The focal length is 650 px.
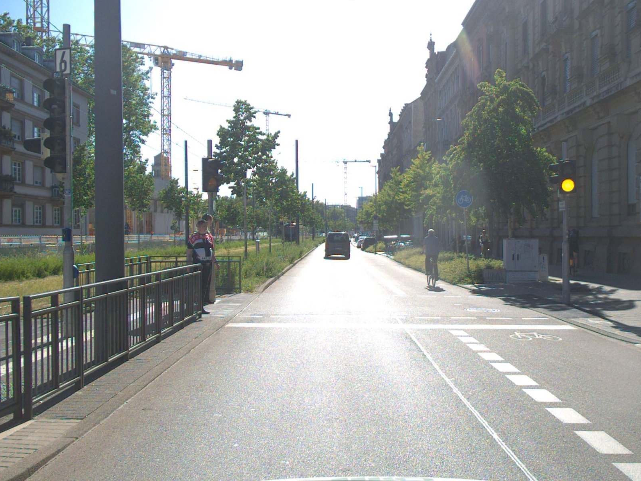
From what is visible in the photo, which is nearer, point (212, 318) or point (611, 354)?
point (611, 354)

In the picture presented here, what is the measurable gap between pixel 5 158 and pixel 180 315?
150ft

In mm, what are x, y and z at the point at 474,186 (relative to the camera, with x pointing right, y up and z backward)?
(5497, 1813, -22804)

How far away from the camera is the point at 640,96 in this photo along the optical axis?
21.3 m

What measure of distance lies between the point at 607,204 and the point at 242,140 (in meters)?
14.1

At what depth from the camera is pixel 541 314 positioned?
12.9 m

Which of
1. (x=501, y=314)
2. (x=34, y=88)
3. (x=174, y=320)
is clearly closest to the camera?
(x=174, y=320)

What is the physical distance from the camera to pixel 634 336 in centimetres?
976

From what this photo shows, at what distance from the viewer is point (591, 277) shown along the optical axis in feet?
71.4

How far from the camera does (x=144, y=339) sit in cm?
846

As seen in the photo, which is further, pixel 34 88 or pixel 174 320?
pixel 34 88

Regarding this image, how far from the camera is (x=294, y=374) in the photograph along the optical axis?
23.5 ft

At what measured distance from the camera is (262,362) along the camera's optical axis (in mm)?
7971

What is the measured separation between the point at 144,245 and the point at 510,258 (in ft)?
105

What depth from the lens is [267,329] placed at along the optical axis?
10767 mm

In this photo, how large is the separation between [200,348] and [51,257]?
2204 cm

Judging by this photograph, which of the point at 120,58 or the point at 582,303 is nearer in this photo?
the point at 120,58

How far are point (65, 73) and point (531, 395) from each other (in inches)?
311

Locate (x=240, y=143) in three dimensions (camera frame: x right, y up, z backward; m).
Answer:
(-2.92, 3.38, -23.86)

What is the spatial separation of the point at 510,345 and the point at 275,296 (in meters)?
8.33

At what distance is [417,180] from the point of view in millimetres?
44252

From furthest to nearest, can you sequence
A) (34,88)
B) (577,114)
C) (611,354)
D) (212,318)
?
(34,88) → (577,114) → (212,318) → (611,354)

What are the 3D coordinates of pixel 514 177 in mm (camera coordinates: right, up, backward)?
(6780, 2105, -22359)
